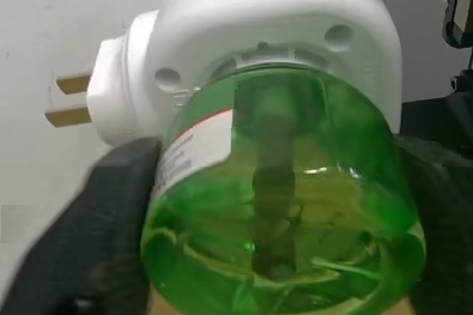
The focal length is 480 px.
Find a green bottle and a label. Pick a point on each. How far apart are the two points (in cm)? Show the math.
Green bottle: at (237, 265), depth ≈ 7.4 cm
Label: at (202, 145), depth ≈ 7.3 cm
Gap across the image ≈ 2.0 cm
Depth gap = 7.4 − 7.3 = 0.1 cm
Distance = √(gap across the image² + depth gap²) = √(2.0² + 0.1²) = 2.0 cm
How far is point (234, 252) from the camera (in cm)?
7.3
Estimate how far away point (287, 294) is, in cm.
7.5
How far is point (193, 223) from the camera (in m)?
0.070
